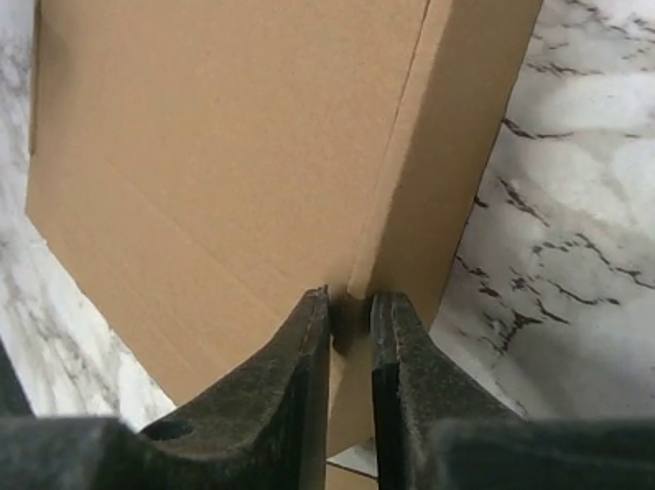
[request] Is the box @ 282,46 positioned to the left or right of the gripper in this frame? Tell me briefly.
[reply] Left, judging by the image.
[request] Checking: how far is the box @ 282,46 from my camera right now? Tell me briefly.
[reply] 14.9 cm from the camera.
